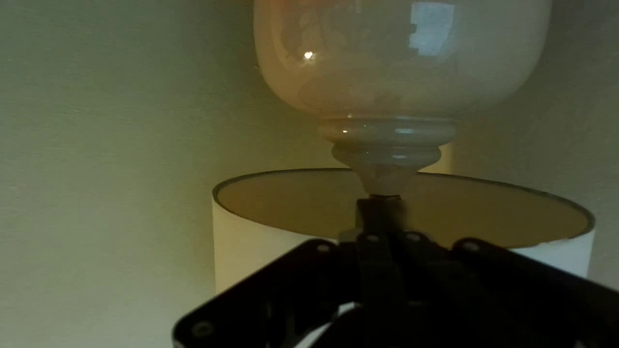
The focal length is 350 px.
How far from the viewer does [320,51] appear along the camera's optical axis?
232mm

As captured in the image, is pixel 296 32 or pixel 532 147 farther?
pixel 532 147

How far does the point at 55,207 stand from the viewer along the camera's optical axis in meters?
0.458

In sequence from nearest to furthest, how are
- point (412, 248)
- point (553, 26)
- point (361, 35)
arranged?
point (412, 248), point (361, 35), point (553, 26)

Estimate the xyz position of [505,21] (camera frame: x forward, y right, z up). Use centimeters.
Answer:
(21.3, 11.6, 9.3)

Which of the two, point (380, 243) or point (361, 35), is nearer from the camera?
point (380, 243)

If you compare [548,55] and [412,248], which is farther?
[548,55]

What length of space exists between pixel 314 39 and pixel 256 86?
0.238 meters

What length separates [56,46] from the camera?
1.350 ft

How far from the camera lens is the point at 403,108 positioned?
240 millimetres

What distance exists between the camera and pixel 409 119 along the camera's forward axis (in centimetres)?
24.5

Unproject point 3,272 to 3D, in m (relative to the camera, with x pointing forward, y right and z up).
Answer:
(0.469, -0.407, -0.127)

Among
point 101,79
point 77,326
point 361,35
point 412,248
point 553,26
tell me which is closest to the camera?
point 412,248

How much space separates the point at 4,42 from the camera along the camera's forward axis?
1.321 feet

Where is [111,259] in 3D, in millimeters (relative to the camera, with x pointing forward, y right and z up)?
(487, -274, -114)

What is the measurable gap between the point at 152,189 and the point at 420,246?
1.410 ft

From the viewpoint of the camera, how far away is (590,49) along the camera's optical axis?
0.290 meters

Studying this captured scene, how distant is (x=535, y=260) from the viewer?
11.3 cm

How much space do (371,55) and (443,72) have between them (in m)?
0.047

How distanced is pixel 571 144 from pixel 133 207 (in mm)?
499

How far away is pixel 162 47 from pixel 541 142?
1.398 ft

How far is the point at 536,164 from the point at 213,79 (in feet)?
1.221

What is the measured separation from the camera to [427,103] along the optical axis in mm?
238
